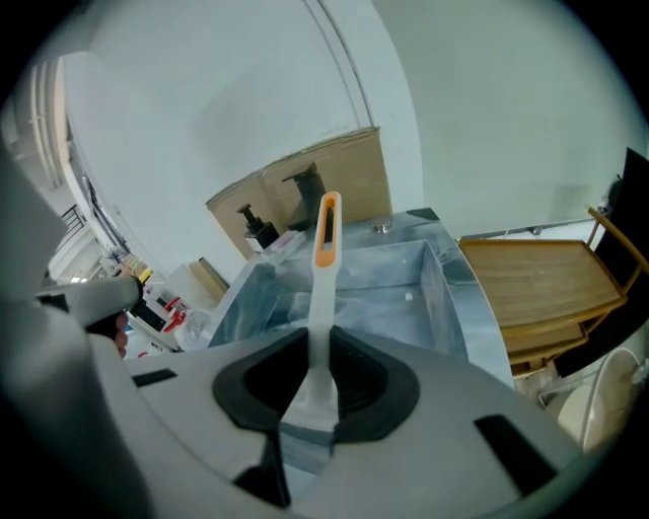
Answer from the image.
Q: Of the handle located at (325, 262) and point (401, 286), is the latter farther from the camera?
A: Yes.
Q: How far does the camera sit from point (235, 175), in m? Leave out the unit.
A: 0.403
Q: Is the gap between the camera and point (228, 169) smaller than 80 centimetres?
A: Yes.
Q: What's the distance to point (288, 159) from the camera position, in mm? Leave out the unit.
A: 336
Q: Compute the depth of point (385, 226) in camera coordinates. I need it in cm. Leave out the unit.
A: 32.2
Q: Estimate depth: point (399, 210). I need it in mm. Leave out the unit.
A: 376
